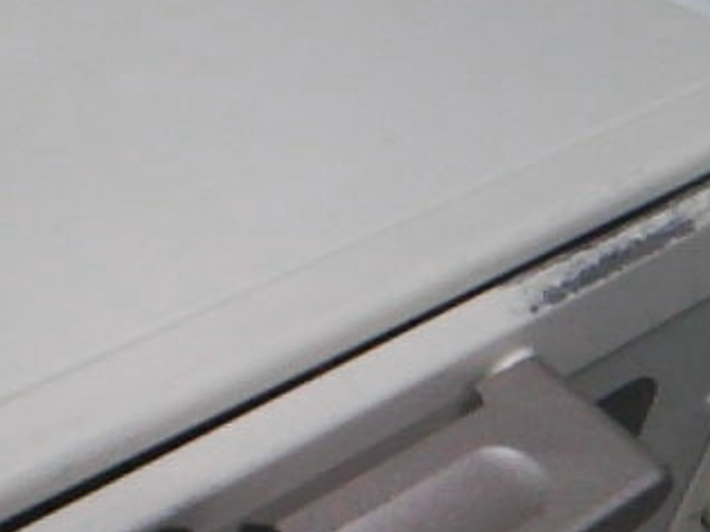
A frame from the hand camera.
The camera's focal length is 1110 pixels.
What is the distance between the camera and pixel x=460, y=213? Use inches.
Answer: About 6.6 in
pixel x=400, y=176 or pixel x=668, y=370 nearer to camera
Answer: Pixel x=400, y=176
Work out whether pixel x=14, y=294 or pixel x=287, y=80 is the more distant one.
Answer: Pixel x=287, y=80
